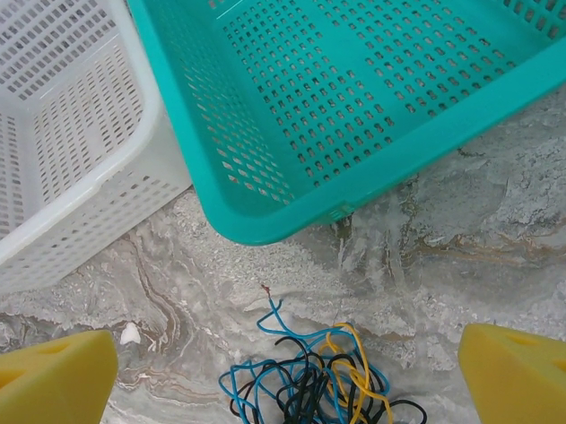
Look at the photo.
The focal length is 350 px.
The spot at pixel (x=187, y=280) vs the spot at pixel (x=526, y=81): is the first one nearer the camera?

no

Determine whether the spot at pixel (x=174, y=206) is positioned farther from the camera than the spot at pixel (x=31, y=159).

no

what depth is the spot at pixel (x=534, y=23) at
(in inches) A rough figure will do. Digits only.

9

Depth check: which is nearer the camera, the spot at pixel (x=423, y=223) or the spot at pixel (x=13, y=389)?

spot at pixel (x=13, y=389)

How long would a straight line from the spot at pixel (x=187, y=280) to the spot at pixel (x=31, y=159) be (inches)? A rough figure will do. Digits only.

11

